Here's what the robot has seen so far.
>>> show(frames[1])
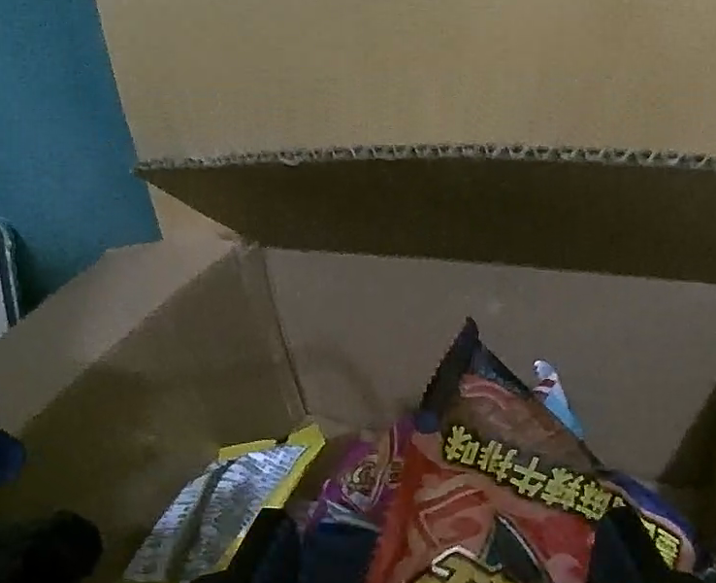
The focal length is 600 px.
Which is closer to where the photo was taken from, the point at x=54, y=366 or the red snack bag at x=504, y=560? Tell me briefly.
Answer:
The red snack bag at x=504, y=560 is the nearer one.
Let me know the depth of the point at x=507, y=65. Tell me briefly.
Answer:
236 mm, roughly.
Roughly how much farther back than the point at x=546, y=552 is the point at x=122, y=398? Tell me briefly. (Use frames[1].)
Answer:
It's 129 mm farther away.
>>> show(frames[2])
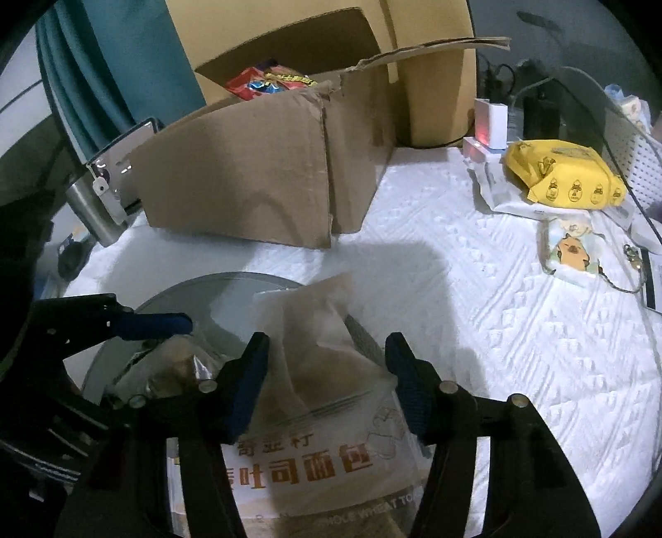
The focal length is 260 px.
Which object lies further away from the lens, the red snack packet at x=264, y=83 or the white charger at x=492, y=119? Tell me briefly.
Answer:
I think the white charger.
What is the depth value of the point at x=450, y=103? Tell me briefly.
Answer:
Approximately 257 mm.
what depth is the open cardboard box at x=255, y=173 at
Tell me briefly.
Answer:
I'd say 173 mm.
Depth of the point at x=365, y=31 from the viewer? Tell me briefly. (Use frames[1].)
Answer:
Roughly 244 mm.
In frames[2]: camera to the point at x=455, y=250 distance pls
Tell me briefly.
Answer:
178 mm from the camera.
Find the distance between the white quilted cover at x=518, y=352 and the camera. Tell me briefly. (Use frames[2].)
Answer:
It's 113 mm away.
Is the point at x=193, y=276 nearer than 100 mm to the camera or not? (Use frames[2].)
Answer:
No.
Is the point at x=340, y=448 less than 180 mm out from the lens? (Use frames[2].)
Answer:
Yes.
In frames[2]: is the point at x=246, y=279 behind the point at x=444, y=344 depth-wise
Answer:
Yes.
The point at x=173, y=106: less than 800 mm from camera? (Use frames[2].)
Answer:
Yes.
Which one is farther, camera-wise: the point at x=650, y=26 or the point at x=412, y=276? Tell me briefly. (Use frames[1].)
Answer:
Looks like the point at x=412, y=276.
